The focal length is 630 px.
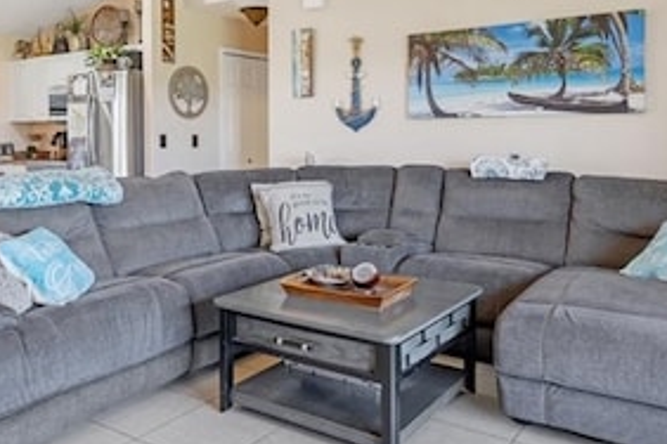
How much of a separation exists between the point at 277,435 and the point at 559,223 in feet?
6.45

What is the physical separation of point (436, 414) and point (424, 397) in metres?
0.12

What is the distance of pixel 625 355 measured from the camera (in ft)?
7.75

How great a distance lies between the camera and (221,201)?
3939 mm

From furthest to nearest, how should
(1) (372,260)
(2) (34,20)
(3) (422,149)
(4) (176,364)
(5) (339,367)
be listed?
(2) (34,20), (3) (422,149), (1) (372,260), (4) (176,364), (5) (339,367)

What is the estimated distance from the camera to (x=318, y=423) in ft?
8.44

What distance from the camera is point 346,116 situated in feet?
15.6

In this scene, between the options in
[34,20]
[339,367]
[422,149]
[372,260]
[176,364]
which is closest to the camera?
[339,367]

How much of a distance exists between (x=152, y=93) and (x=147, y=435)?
369 cm

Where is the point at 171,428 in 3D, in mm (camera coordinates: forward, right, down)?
(2641, -654, 809)

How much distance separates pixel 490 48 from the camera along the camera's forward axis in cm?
408

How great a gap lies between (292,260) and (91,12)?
4.51 m

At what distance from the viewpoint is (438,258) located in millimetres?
3459

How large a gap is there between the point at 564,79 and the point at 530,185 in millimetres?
741

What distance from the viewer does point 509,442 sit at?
2561mm

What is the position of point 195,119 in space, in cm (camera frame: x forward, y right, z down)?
(596, -133, -101)

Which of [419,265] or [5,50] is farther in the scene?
[5,50]

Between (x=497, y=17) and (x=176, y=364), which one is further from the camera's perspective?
(x=497, y=17)

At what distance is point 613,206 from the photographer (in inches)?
135

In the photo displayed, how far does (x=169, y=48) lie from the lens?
18.3 ft

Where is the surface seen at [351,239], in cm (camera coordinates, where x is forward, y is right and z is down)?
(403, 11, 9)

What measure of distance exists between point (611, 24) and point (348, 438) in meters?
2.79

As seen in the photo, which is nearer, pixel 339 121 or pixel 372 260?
pixel 372 260
